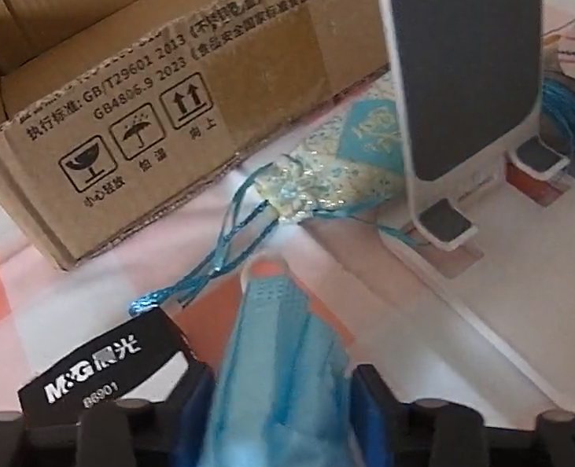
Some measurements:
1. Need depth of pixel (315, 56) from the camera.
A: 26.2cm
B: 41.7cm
A
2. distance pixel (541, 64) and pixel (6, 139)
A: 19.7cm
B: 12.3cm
A
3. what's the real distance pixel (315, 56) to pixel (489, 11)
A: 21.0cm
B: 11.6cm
B
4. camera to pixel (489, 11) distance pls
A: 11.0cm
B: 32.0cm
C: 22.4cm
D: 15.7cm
D
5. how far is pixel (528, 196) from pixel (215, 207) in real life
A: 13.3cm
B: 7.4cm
A
